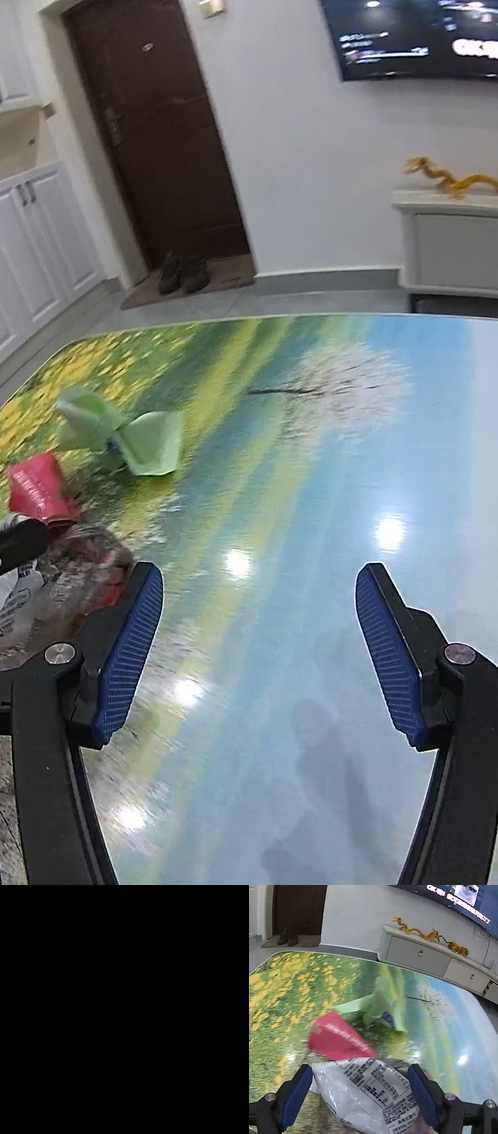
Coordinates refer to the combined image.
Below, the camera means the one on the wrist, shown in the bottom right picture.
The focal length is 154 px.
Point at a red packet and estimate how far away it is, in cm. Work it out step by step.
Pixel: (337, 1038)
Endpoints: (327, 1057), (354, 1029)
Size in the image = √((354 − 327)² + (1057 − 1029)²) = 39 px
Actual size ≈ 4.0 cm
Depth = focal length × actual size ÷ size in the image = 154 × 4.0 ÷ 39 = 15.8 cm
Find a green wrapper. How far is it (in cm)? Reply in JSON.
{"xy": [377, 1010], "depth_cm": 17.9}
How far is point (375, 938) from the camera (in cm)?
135.0
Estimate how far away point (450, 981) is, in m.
1.291
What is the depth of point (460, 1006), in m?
0.304
